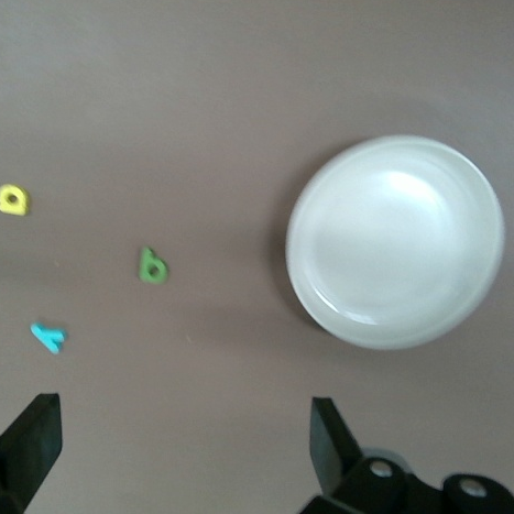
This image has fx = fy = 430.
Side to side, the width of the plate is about 198 millimeters.
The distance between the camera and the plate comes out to 409 millimeters.
